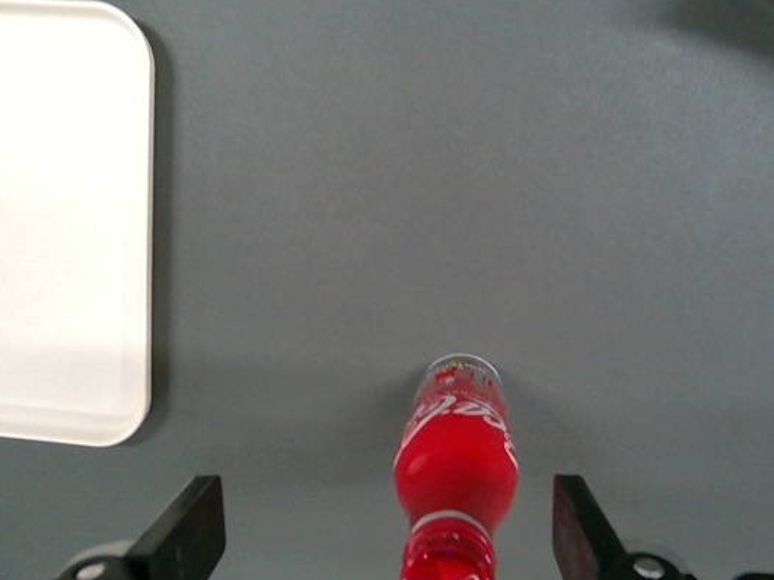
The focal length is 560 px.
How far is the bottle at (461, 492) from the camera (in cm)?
22.6
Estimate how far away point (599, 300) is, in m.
0.330
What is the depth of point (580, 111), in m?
0.318
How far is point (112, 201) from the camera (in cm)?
34.0
